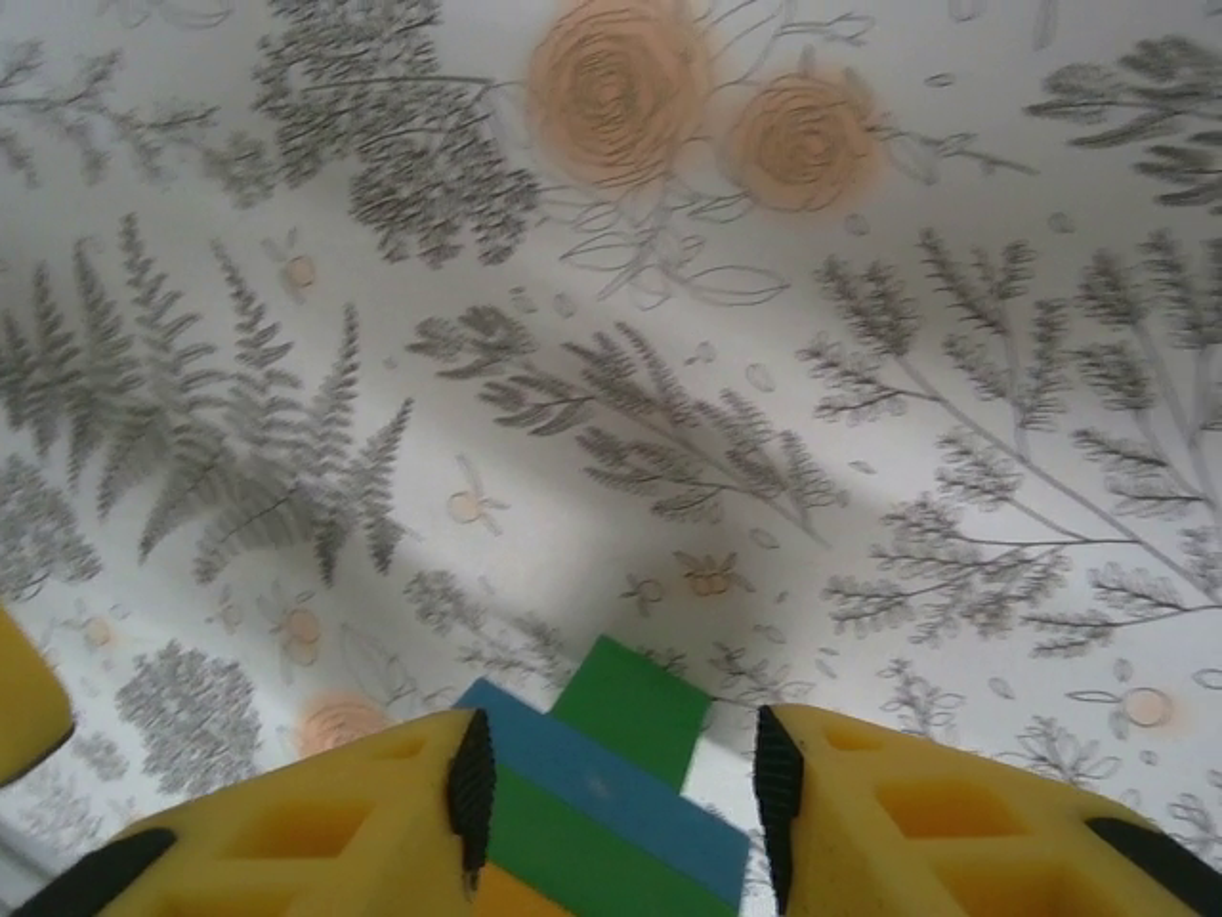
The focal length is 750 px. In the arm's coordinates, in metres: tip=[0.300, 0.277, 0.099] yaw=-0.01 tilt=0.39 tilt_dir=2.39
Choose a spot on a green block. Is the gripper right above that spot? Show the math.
Green block: pixel (621, 698)
Spot straight below the gripper: (725, 545)
Offset right in the image: about -0.021 m
Offset up in the image: about -0.033 m
Image right, in the arm's axes = (cos(yaw), sin(yaw)) = (cos(-0.01), sin(-0.01)) = (1.000, -0.010)
Image up, in the arm's axes = (-sin(yaw), cos(yaw)) = (0.010, 1.000)
Move = offset right * image right + offset up * image up = -0.021 * (1.000, -0.010) + (-0.033) * (0.010, 1.000) = (-0.021, -0.033) m
New position = tip + move = (0.300, 0.277) + (-0.021, -0.033) = (0.279, 0.244) m
Length of the move = sqrt((-0.021)^2 + (-0.033)^2) = 0.039 m
Lined up (within 0.02 m)? 0.039 >= 0.02, so no
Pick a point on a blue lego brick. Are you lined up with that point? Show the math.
Blue lego brick: pixel (537, 746)
Spot straight below the gripper: (725, 545)
Offset right in the image: about -0.028 m
Offset up in the image: about -0.027 m
Image right, in the arm's axes = (cos(yaw), sin(yaw)) = (cos(-0.01), sin(-0.01)) = (1.000, -0.010)
Image up, in the arm's axes = (-sin(yaw), cos(yaw)) = (0.010, 1.000)
Move = offset right * image right + offset up * image up = -0.028 * (1.000, -0.010) + (-0.027) * (0.010, 1.000) = (-0.028, -0.027) m
New position = tip + move = (0.300, 0.277) + (-0.028, -0.027) = (0.272, 0.250) m
Length of the move = sqrt((-0.028)^2 + (-0.027)^2) = 0.039 m
Lined up (within 0.02 m)? 0.039 >= 0.02, so no
